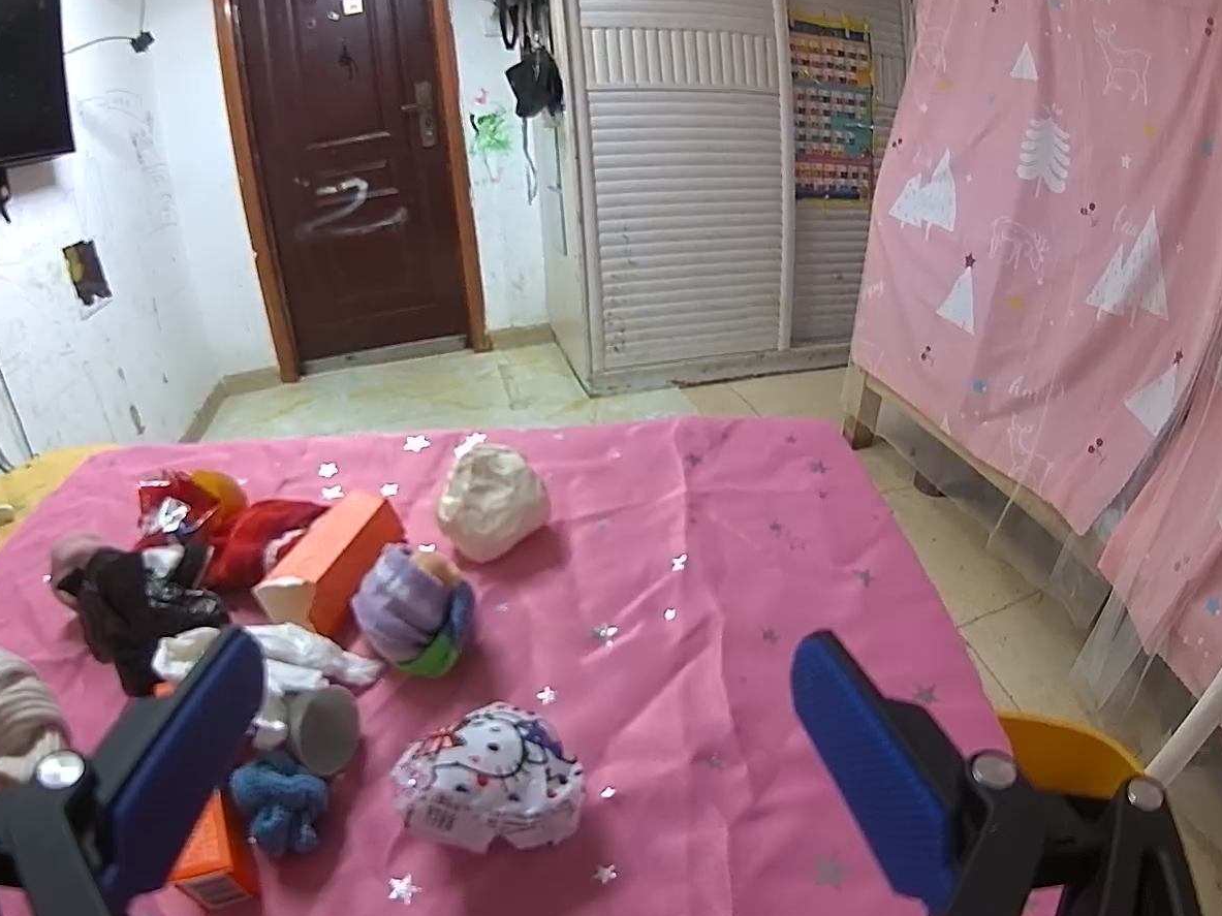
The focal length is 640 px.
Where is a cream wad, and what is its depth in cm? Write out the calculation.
Pixel: (490, 499)
Endpoints: (442, 532), (531, 466)
Span in the image = sqrt((531 - 442)**2 + (532 - 466)**2) = 111 px
Physical span ~ 5.5 cm
Depth = focal length * physical span / span in the image = 640 * 5.5 / 111 = 31.7 cm
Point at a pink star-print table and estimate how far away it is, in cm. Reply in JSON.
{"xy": [722, 659], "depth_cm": 24.0}
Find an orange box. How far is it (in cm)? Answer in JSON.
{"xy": [336, 561], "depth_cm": 27.5}
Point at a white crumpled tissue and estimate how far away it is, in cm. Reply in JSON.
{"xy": [300, 656], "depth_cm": 22.6}
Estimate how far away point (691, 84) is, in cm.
168.1
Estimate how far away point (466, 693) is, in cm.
23.9
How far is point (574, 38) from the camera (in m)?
1.573
